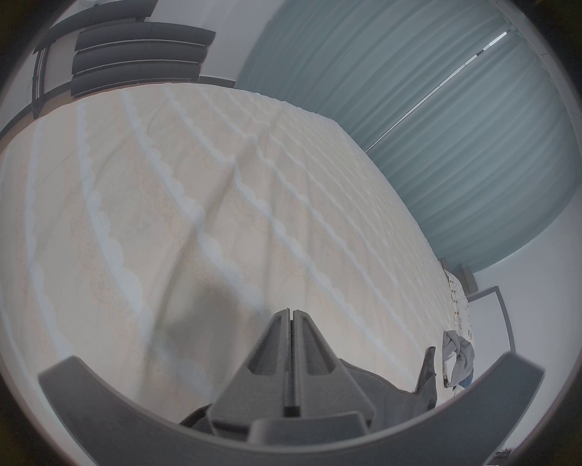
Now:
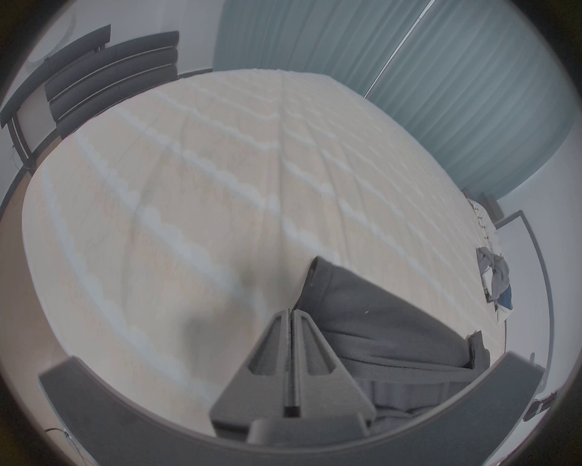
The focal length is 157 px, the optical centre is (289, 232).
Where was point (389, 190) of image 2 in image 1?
[353, 286]
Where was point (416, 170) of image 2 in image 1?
[398, 246]
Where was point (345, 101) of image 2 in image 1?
[341, 154]
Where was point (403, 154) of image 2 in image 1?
[387, 227]
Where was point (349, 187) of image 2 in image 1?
[292, 289]
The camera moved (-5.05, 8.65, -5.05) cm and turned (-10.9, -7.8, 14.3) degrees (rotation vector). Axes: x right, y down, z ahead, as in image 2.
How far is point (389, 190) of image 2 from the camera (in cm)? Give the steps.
Same point in image 1: (353, 286)
Lens distortion: too large to triangulate
Depth ≈ 25.6 cm
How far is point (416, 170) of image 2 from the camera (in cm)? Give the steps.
Same point in image 1: (398, 246)
Lens distortion: too large to triangulate
Depth ≈ 40.9 cm
